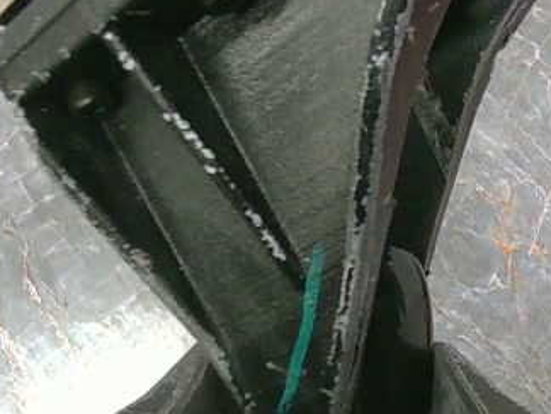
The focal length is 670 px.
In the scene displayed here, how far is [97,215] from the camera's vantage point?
0.11 metres

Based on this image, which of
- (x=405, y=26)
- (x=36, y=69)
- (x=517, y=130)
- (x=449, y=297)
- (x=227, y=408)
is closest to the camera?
(x=405, y=26)

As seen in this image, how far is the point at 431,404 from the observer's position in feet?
0.43

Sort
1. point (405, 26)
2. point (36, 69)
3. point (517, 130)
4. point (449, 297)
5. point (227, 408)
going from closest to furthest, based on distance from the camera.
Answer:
point (405, 26), point (36, 69), point (227, 408), point (449, 297), point (517, 130)

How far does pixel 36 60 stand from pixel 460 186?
289 mm

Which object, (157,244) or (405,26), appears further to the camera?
(157,244)

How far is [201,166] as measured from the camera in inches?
4.33

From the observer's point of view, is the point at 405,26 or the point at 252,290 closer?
the point at 405,26

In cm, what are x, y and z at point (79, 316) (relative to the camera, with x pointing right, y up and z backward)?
(-10.0, -5.6, -34.7)

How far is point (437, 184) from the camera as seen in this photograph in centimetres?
13.5

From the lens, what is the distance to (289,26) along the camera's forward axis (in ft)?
0.33

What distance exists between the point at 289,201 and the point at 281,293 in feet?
0.05

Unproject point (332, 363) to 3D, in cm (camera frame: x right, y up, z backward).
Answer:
(1.0, -2.6, -11.0)

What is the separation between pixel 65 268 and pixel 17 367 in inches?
2.16

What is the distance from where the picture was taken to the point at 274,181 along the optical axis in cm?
10.8

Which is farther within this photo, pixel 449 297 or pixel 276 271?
pixel 449 297

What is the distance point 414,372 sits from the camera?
0.13 m

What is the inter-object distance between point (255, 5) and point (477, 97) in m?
0.06

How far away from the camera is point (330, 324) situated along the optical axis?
0.11 m

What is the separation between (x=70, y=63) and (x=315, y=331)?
0.06m

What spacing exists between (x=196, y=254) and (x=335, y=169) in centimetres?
3.0

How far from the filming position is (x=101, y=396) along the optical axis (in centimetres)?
32.9

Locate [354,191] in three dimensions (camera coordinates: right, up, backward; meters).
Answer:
(0.012, 0.002, -0.099)
